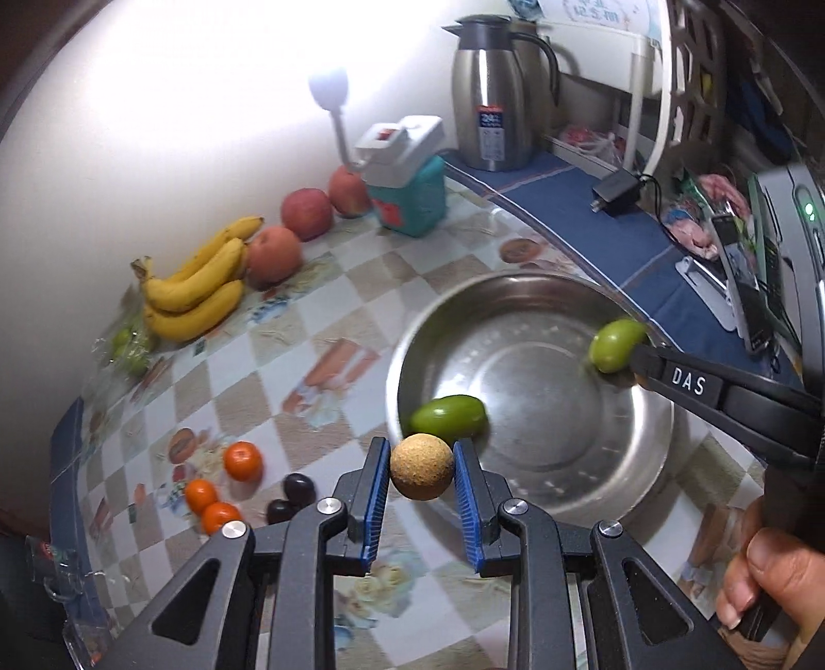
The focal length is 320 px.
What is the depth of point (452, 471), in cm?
11.1
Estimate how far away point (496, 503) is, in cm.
7.8
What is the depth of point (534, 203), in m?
0.37
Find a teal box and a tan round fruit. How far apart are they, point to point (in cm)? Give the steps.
Teal box: at (411, 210), depth ~ 33.2 cm
Tan round fruit: at (419, 459), depth ~ 10.7 cm
Offset across the image ~ 20.8 cm
Depth offset = 33.2 - 10.7 = 22.5 cm
Straight-line distance = sqrt(offset across the image**2 + depth offset**2) = sqrt(20.8**2 + 22.5**2) = 30.6 cm
